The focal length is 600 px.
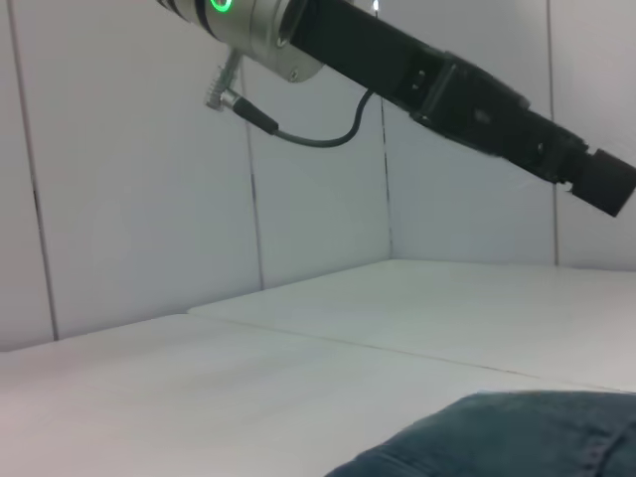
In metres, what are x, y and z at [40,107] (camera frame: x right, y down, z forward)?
(-0.409, -0.191, 0.876)

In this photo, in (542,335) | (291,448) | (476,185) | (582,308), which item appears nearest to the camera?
(291,448)

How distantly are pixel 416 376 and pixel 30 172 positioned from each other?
0.622m

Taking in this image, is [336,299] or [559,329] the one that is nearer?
[559,329]

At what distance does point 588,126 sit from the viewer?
1097 mm

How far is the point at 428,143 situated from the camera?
1.323 metres

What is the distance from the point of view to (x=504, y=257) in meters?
1.239

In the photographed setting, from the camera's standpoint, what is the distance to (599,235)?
1.109 metres

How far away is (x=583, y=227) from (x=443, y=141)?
13.37 inches

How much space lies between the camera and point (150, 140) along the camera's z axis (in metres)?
0.996

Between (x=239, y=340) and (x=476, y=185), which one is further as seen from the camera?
(x=476, y=185)

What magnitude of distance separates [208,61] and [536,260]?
0.729 m

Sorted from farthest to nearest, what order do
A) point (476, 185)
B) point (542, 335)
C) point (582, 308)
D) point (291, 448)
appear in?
point (476, 185) → point (582, 308) → point (542, 335) → point (291, 448)

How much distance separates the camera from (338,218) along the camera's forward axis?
51.52 inches

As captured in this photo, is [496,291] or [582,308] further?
[496,291]

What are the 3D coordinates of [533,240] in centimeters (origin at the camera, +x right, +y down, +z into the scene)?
(41.1, 0.2, 119.2)

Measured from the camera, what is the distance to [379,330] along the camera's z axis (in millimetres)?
800

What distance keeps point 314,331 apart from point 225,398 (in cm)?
25.5

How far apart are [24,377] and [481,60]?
0.988 metres

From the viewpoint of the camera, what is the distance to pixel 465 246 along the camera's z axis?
1.298m

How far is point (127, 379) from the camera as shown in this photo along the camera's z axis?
2.190ft

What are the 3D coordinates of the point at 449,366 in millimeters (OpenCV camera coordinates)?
(130, 132, 629)

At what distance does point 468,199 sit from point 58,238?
800 mm
